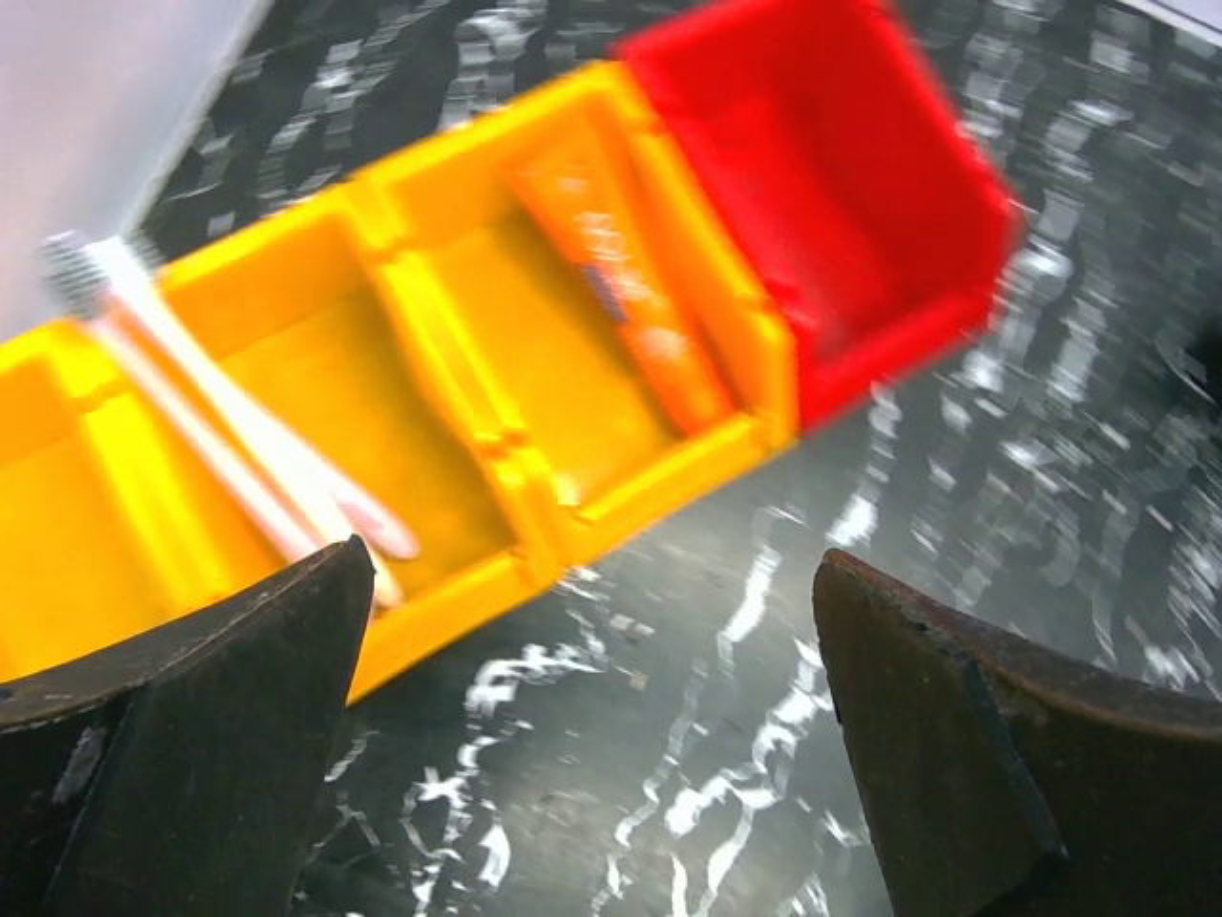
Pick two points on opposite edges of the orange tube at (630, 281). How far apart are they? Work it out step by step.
True size ≈ 14.1 cm
Opposite edges: (546, 147), (717, 420)
Size in the image = √((717 − 546)² + (420 − 147)²) = 322 px
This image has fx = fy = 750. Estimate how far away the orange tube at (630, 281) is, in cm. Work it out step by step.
Distance = focal length × true size / size in the image = 750 × 14.1 / 322 = 32.8 cm
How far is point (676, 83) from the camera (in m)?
0.340
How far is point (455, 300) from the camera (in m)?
0.365
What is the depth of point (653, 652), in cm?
35.5
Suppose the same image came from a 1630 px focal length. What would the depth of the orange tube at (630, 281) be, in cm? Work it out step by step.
Distance = focal length × true size / size in the image = 1630 × 14.1 / 322 = 71.4 cm
